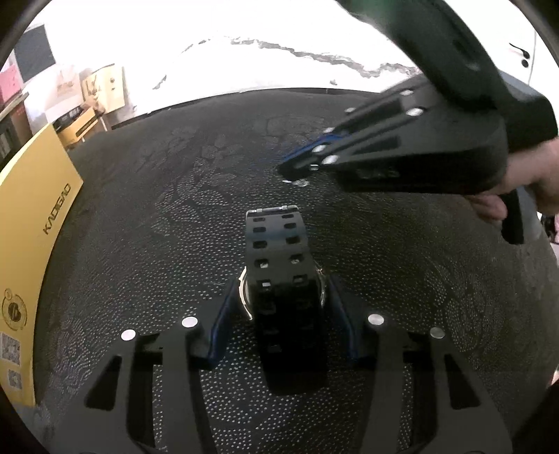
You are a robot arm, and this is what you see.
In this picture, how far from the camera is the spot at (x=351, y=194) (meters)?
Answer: 0.168 meters
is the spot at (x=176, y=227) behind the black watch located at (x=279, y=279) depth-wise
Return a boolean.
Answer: True
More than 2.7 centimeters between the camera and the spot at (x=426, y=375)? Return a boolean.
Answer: True
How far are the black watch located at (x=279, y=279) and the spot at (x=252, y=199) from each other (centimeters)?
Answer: 8.8 centimeters
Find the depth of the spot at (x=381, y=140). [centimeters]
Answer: 8.9 centimeters
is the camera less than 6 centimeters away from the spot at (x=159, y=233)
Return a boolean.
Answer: False
